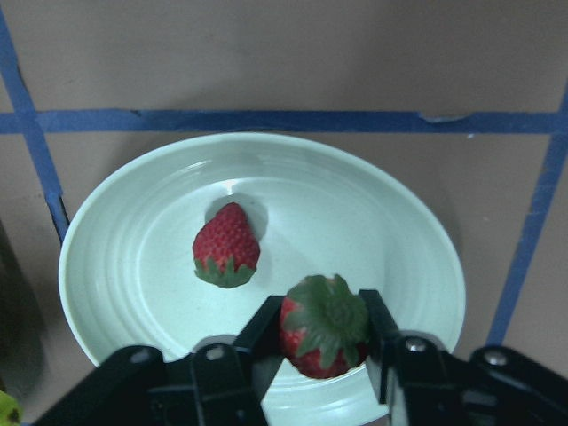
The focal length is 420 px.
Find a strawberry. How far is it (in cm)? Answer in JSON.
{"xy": [225, 244], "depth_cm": 18.0}
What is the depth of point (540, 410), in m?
0.09
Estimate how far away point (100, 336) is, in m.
0.22
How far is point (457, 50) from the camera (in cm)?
16.2
